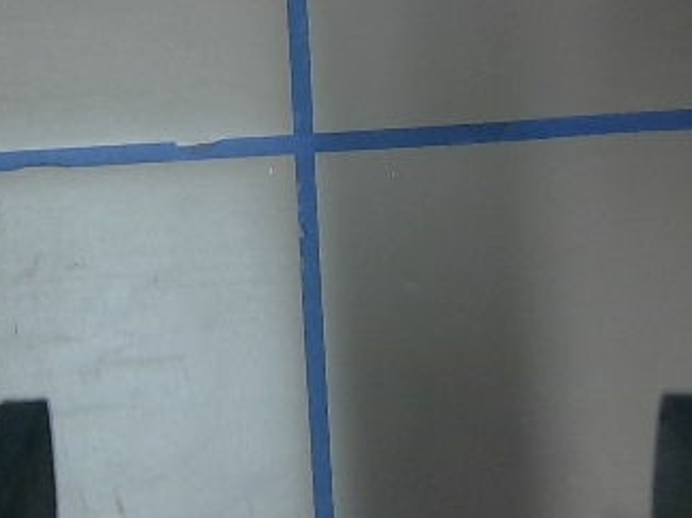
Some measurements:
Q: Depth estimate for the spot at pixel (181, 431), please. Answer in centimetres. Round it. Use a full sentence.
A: The estimated depth of the spot at pixel (181, 431) from the camera is 51 cm.
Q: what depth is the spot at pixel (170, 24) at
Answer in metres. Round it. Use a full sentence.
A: The z-distance from the camera to the spot at pixel (170, 24) is 0.48 m.
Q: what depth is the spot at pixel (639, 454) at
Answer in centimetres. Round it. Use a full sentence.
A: The distance from the camera to the spot at pixel (639, 454) is 53 cm.
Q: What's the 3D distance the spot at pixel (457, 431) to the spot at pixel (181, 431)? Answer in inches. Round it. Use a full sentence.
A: The distance of the spot at pixel (457, 431) from the spot at pixel (181, 431) is about 6 in.
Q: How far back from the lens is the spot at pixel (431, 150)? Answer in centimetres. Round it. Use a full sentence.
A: From where the picture was taken, the spot at pixel (431, 150) is about 50 cm away.
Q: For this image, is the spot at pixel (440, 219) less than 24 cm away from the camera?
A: Nope
